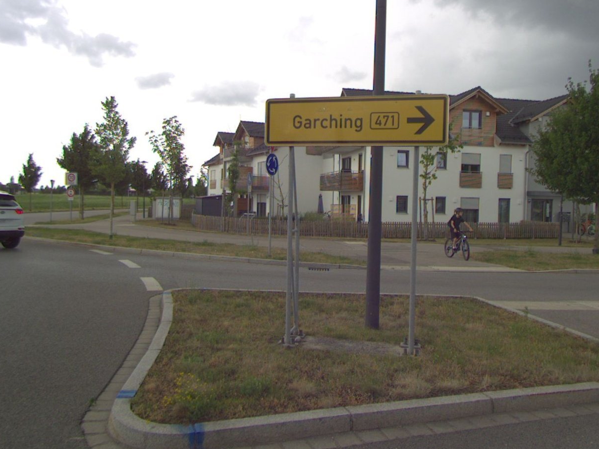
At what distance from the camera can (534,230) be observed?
30.0 metres

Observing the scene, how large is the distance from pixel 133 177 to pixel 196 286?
181 ft

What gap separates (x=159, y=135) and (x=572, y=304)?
28681 millimetres

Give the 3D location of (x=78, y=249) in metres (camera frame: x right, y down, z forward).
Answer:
(-6.05, 0.64, 13.19)

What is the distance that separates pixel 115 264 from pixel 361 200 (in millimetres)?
24874

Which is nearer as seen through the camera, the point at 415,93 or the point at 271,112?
the point at 415,93

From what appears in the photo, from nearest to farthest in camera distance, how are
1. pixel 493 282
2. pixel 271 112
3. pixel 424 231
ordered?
pixel 271 112 → pixel 493 282 → pixel 424 231

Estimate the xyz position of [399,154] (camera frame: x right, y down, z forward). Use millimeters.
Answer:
(965, -661, 4758)

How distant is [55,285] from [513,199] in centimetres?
3239

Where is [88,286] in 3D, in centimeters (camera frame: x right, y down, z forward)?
(-335, 94, 769)

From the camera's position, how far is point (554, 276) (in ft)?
37.1

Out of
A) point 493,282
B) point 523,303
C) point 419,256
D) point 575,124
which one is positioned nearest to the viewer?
point 523,303

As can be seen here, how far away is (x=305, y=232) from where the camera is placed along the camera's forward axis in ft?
75.5

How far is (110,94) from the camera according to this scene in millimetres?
18614

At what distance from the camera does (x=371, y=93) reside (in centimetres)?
460

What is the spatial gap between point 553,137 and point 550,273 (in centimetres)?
856

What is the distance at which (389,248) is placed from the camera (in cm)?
1759

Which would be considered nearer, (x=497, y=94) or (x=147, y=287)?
(x=497, y=94)

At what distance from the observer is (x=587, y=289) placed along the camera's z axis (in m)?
9.49

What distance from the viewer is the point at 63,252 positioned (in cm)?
1239

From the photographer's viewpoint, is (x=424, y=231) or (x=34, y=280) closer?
(x=34, y=280)

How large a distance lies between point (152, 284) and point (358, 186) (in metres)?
27.2

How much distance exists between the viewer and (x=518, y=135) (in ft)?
109
